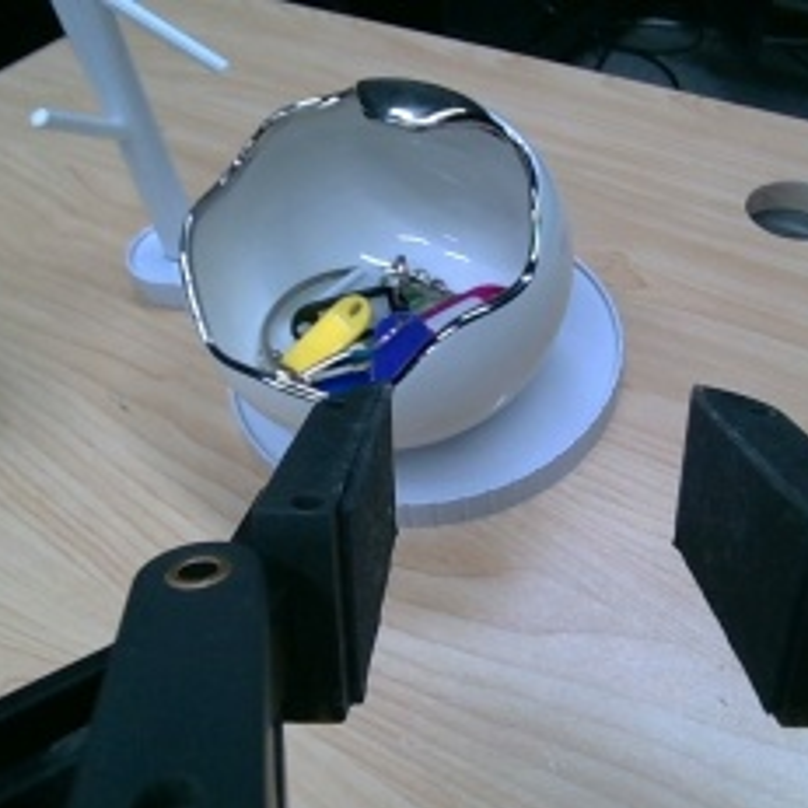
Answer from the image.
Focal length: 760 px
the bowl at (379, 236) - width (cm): 12.9
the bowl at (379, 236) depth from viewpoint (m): 0.322
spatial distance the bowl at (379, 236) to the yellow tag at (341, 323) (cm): 5.2
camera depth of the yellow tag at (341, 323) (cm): 29.2
